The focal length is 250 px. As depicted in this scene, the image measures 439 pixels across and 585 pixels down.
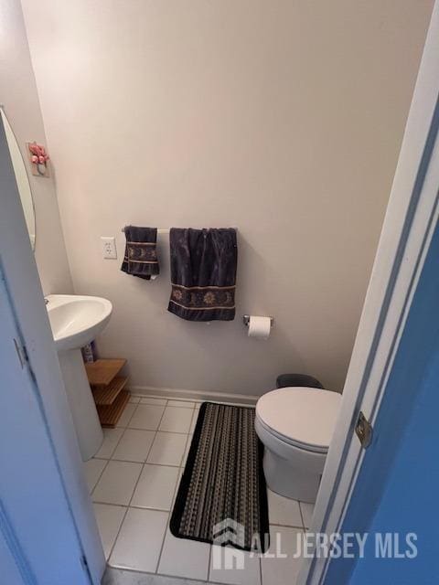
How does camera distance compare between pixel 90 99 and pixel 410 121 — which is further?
pixel 90 99

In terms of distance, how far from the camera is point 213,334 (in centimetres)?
159

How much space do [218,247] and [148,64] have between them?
89cm

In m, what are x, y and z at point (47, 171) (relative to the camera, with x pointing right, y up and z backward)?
(-0.90, 0.63, -1.32)

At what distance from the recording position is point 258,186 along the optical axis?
127 centimetres

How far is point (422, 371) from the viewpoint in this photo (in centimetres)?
38

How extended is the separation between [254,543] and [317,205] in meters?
1.53

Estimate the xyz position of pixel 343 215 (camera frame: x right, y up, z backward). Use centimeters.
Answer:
(62, 39, -126)

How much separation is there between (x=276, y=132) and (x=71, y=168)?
1068mm

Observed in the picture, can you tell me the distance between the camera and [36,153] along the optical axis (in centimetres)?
124

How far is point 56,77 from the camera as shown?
3.99ft

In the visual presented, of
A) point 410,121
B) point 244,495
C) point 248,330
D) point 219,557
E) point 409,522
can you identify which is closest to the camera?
point 410,121

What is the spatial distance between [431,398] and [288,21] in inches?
57.3

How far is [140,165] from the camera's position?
1303 millimetres

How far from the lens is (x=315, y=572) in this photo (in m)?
0.69

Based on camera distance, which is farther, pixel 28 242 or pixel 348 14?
pixel 348 14

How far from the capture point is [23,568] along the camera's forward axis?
571 millimetres

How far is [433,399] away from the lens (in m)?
0.39

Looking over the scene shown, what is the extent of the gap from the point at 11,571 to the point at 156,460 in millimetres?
880

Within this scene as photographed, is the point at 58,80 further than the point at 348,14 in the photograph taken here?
Yes

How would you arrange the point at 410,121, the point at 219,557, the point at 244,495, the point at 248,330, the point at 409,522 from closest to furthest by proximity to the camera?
the point at 410,121 → the point at 409,522 → the point at 219,557 → the point at 244,495 → the point at 248,330

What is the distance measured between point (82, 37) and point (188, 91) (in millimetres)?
532

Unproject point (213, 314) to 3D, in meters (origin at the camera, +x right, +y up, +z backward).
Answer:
(-0.03, -0.13, -1.43)
